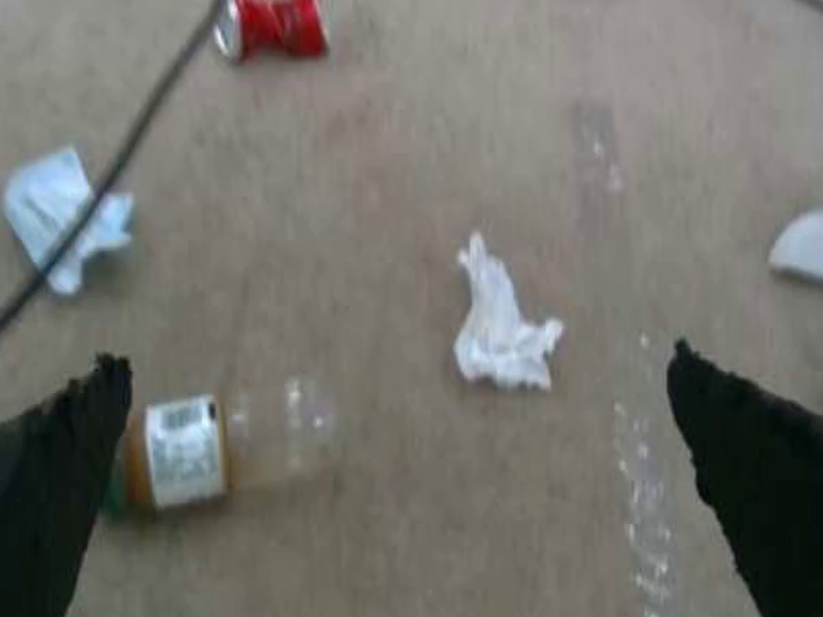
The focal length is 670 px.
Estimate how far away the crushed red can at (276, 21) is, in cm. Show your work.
Actual span ≈ 11.0 cm
Endpoints: (215, 26), (322, 18)
Apparent span = √((322 − 215)² + (26 − 18)²) = 107 px
Depth = focal length × actual span ÷ apparent span = 670 × 11.0 ÷ 107 = 68.9 cm
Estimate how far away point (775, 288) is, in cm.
62.1
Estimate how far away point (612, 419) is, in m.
0.527
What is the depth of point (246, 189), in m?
0.602
